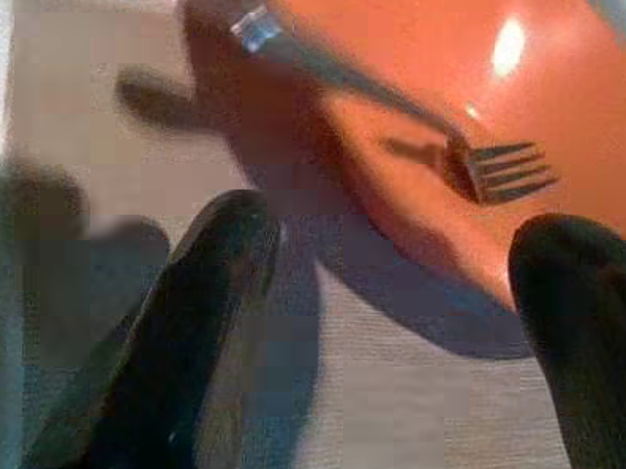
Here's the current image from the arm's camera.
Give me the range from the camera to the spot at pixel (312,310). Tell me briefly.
Around 175 mm.

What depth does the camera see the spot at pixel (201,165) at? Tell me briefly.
182 mm, roughly.

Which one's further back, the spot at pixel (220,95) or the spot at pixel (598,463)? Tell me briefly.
The spot at pixel (220,95) is more distant.

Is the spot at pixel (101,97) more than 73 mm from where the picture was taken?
Yes.

